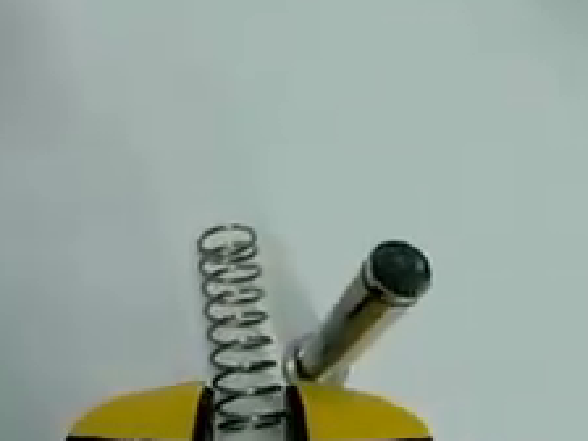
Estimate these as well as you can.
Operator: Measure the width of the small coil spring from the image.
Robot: 1.6 cm.
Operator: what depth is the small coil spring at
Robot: 12.8 cm.
